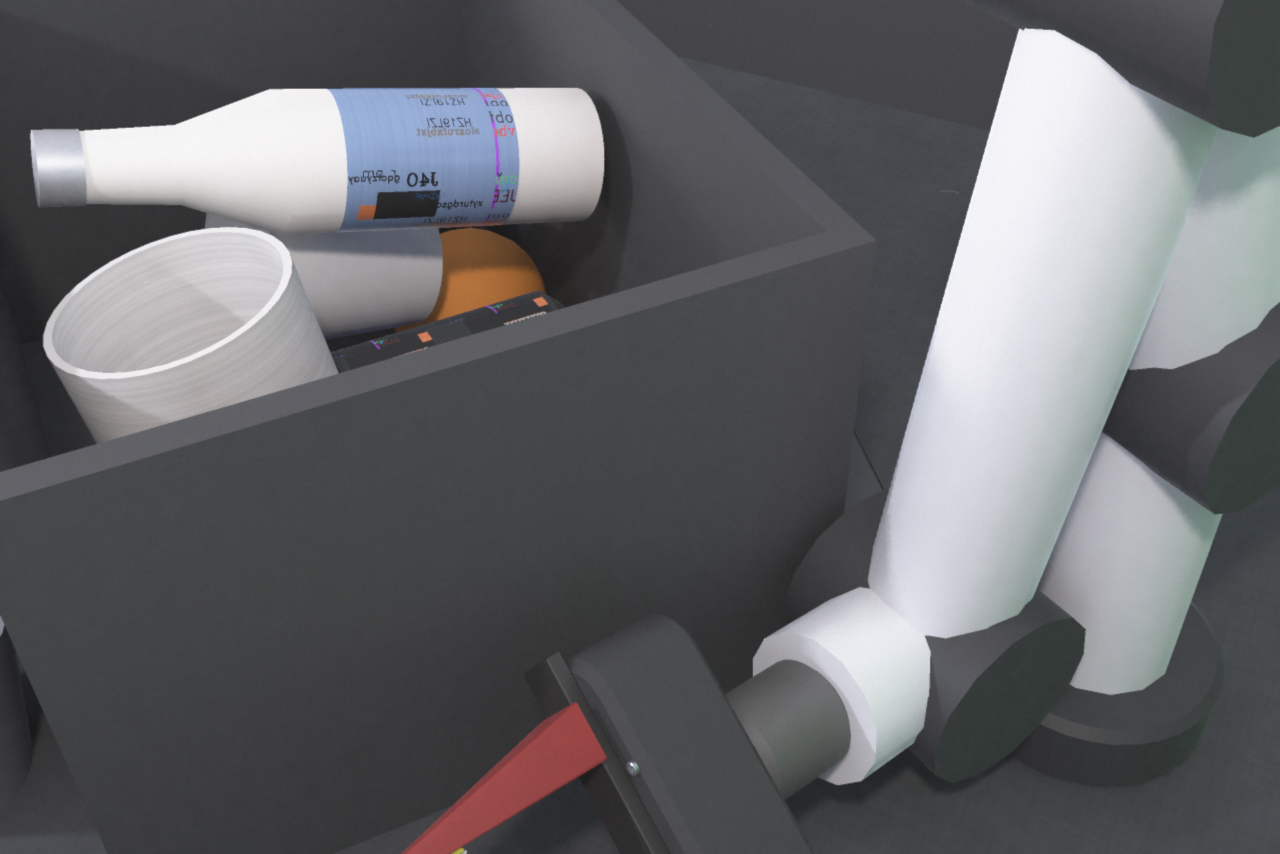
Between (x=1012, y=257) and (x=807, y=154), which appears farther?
(x=807, y=154)

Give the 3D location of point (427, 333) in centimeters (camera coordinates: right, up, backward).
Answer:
(-9.0, 3.9, -61.3)

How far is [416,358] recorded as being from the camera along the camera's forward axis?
451 mm

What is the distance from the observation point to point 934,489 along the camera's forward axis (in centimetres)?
48.7

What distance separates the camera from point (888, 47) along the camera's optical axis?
9.705ft

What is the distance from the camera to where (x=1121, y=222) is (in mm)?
396

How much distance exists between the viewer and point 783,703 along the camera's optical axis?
50.3cm

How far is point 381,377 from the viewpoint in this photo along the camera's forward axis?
0.444 meters

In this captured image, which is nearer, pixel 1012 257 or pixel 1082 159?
pixel 1082 159

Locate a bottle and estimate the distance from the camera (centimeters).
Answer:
[346,160], 59.1 centimeters

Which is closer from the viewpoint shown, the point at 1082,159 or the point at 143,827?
the point at 1082,159

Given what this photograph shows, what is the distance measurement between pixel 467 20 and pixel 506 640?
0.408 metres

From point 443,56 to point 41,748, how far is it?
42.7cm

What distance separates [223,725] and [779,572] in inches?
8.79

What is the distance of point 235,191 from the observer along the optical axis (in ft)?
1.916

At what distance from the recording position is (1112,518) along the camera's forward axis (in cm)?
52.6

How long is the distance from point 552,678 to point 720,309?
0.441ft

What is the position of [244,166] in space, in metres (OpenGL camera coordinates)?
(-0.158, 0.104, -0.580)
